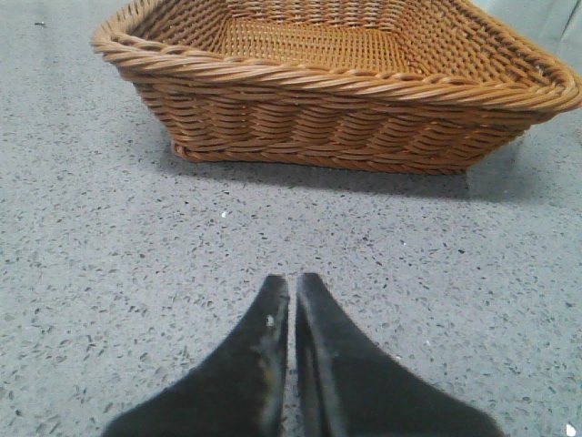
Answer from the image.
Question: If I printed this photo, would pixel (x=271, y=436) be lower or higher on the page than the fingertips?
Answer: lower

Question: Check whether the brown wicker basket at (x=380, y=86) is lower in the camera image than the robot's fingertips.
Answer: no

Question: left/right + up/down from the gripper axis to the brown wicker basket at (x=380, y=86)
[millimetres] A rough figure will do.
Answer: 41mm right / 49mm up

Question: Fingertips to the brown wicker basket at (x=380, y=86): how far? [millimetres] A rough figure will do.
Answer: 124mm

